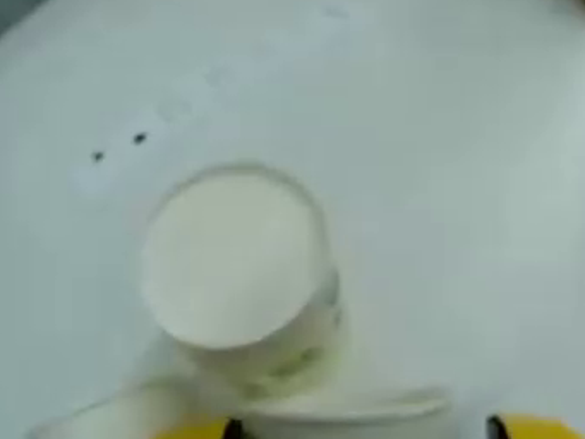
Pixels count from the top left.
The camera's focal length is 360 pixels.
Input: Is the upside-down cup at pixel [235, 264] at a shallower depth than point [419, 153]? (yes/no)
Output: Yes.
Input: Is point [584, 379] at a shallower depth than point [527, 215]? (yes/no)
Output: Yes.
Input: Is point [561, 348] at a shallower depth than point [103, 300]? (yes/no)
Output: Yes.
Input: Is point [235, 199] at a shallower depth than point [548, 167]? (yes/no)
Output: Yes.
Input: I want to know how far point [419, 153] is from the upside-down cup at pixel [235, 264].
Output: 15.3 centimetres.
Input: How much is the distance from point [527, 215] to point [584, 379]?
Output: 9.9 centimetres.
